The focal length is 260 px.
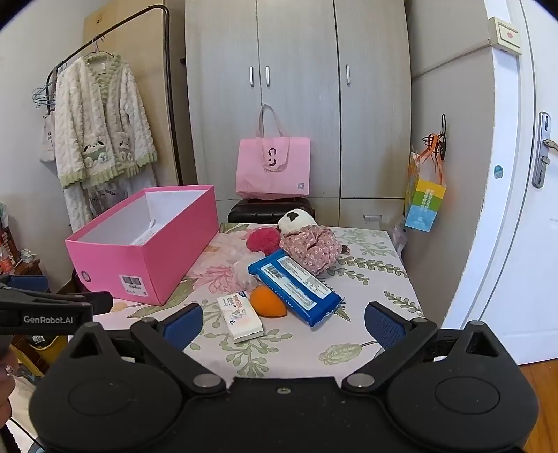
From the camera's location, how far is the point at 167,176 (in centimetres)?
133.6

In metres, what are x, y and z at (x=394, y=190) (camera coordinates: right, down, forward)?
(0.550, -0.289, 1.187)

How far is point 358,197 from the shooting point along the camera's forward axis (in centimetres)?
122.4

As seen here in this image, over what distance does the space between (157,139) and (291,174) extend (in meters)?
0.804

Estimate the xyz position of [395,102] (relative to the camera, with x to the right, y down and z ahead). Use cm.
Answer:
(51.1, -66.6, 97.7)

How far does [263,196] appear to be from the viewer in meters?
1.102

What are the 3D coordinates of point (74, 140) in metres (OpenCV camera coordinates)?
(-0.863, -0.448, 0.748)

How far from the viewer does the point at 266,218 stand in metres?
1.060

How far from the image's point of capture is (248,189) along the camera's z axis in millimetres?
1079

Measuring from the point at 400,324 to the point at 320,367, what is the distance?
8.32 inches

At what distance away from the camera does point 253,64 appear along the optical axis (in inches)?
37.06

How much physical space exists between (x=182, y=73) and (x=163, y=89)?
0.653 ft

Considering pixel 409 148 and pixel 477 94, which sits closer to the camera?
pixel 477 94

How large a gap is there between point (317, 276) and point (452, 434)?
408 millimetres

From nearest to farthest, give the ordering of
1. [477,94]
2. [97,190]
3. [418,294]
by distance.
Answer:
[477,94]
[418,294]
[97,190]

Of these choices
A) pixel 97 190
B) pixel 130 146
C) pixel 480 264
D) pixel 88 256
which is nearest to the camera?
pixel 88 256

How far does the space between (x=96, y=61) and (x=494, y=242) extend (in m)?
1.717

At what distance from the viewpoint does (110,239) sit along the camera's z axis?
47.5cm

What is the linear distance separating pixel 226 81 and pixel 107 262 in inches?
39.65

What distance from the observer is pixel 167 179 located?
134.8cm

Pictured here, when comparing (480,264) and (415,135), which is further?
(415,135)

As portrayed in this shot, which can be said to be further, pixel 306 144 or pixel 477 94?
pixel 306 144

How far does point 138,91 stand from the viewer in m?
1.002
